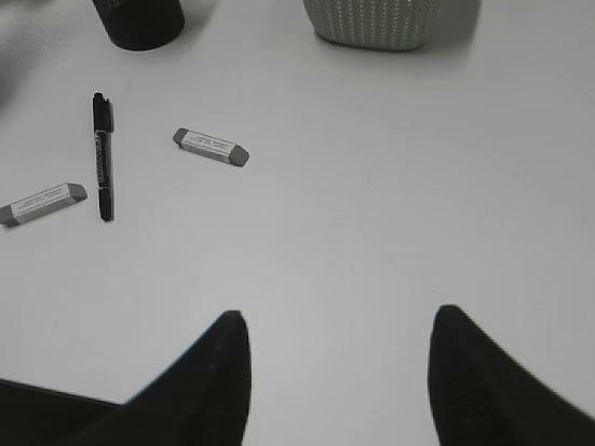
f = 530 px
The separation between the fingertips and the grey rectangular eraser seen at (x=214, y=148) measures 14.2 in.
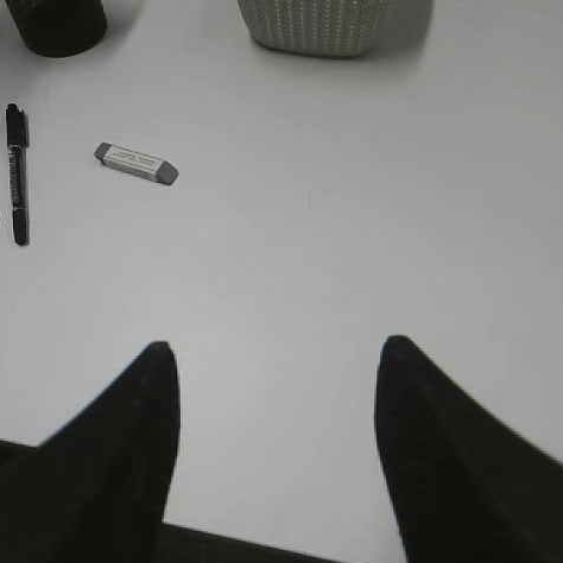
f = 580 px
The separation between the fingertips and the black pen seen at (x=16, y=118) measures 17.2 in.
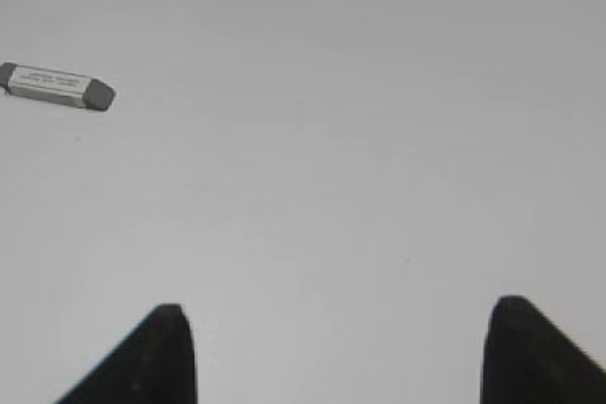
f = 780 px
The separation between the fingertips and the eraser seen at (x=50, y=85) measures 14.6 in.
